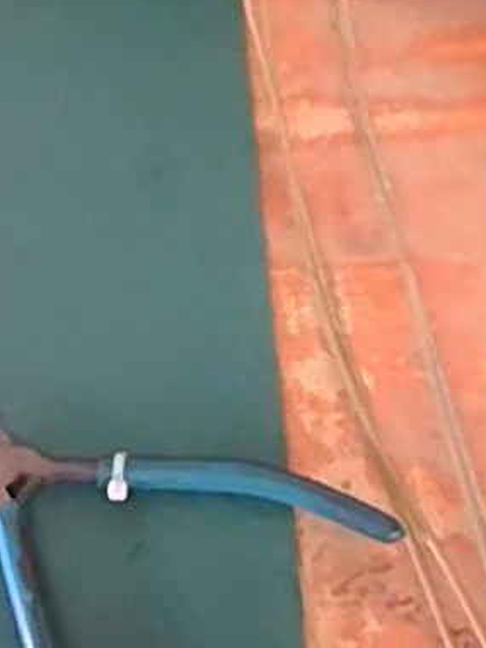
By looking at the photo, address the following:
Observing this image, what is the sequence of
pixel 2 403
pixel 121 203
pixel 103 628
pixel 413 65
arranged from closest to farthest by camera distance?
pixel 103 628 < pixel 2 403 < pixel 121 203 < pixel 413 65

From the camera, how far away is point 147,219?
1.333 ft

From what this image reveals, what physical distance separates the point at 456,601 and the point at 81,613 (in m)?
0.121

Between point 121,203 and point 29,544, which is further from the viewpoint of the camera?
point 121,203

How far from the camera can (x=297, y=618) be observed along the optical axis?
1.034 feet

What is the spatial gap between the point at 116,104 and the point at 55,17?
66 millimetres

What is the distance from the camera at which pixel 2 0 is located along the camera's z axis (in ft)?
1.564

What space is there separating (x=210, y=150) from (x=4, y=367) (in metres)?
0.135

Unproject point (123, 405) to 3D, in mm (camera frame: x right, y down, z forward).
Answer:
(-45, 30, 362)

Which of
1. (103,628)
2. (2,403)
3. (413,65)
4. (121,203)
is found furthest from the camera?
(413,65)

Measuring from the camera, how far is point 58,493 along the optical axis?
0.332 meters

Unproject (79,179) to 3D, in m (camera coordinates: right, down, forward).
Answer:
(-0.071, -0.063, 0.419)

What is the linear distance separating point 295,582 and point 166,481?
0.053 meters

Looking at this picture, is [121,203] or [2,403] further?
[121,203]

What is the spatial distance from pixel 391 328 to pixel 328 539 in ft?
0.290

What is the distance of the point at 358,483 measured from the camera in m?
0.345

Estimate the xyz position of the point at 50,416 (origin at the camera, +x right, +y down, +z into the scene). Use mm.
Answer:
(-72, 34, 359)

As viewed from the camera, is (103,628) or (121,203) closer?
(103,628)

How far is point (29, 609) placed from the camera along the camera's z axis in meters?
0.305

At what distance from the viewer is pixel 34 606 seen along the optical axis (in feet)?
1.006

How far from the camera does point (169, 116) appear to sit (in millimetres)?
439

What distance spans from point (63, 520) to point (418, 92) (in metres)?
0.249

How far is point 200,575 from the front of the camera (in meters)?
0.323
